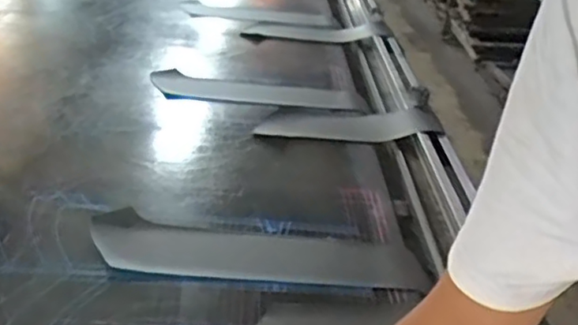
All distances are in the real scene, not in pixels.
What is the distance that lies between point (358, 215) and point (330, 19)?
1083 millimetres

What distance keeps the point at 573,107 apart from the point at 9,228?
0.687 metres

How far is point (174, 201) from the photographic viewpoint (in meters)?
0.869

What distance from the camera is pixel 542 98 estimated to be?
30.7 centimetres

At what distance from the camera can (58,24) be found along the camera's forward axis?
1.448 metres

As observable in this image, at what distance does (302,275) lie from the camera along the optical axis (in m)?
0.761

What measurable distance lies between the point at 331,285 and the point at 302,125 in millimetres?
434

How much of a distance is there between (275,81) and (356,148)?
1.056 feet

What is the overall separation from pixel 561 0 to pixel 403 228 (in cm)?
67.4

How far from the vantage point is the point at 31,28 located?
1.361 m

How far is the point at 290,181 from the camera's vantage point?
37.05 inches

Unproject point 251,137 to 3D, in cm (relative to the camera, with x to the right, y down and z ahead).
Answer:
(-6.6, -4.4, 107.1)

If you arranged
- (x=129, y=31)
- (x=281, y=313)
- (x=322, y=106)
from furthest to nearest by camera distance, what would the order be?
(x=129, y=31) > (x=322, y=106) > (x=281, y=313)

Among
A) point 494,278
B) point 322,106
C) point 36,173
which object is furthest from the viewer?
point 322,106

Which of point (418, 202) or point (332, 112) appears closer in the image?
point (418, 202)

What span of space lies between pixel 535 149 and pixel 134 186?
0.667 metres

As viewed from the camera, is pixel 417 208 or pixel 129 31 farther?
pixel 129 31

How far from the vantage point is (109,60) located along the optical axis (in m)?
1.332

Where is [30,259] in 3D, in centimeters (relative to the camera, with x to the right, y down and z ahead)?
(-30.8, 11.6, 72.3)

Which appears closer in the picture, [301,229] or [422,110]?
[301,229]

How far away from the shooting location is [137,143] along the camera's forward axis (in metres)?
1.035

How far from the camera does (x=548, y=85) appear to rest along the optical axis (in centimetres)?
30.2

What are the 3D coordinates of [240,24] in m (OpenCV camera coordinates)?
(-0.132, -0.378, 1.664)
